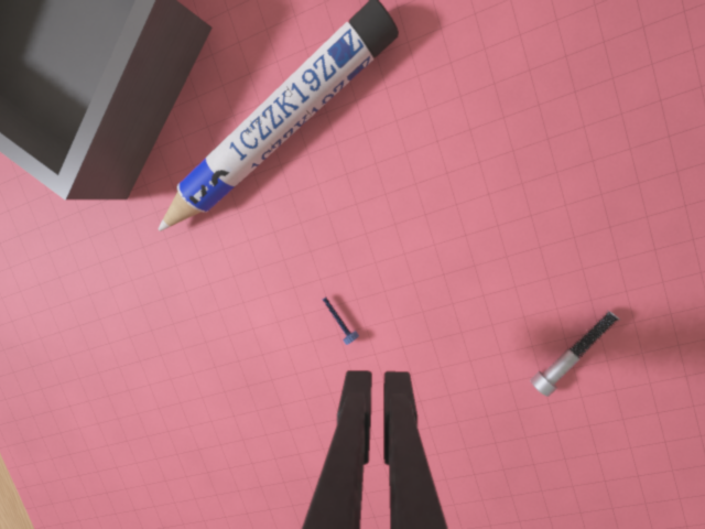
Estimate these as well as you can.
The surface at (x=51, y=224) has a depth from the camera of 20.2 cm.
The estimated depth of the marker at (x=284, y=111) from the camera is 15.0 cm.
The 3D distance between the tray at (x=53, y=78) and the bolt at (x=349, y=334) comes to 17.9 cm.
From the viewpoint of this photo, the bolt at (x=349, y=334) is 17.1 cm away.
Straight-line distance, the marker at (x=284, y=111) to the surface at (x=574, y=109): 11.0 cm.
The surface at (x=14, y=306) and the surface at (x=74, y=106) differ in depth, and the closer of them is the surface at (x=74, y=106).
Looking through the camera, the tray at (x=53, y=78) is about 18.4 cm away.
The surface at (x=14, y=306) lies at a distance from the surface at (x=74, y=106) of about 11.2 cm.
